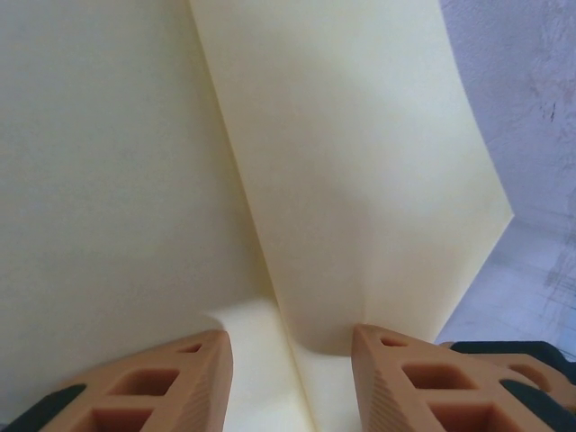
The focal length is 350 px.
What distance is pixel (146, 283) from the camera at? Answer in inches.
Answer:
The image puts pixel (146, 283) at a depth of 2.9 inches.
Quick one: depth of the paper at (360, 162)? Answer in inches.
Answer:
From where the picture was taken, the paper at (360, 162) is about 4.3 inches away.
For this image, determine the depth of pixel (422, 87). Answer in inches.
Answer:
Along the camera's viewing axis, pixel (422, 87) is 4.8 inches out.
